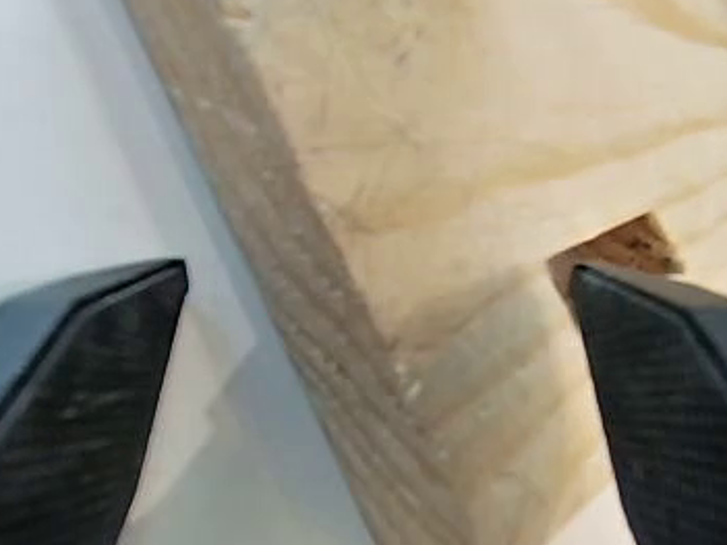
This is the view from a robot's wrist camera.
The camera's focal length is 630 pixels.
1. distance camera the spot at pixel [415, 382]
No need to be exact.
87 millimeters
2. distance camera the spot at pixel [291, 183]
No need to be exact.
88 millimeters
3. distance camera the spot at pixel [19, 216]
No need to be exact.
96 millimeters
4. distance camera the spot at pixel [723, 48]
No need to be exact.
167 millimeters
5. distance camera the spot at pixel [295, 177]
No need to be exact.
87 millimeters
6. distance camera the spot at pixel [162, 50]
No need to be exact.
111 millimeters
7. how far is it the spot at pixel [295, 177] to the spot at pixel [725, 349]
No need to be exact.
56 millimeters
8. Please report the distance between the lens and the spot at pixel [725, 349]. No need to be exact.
65 millimeters
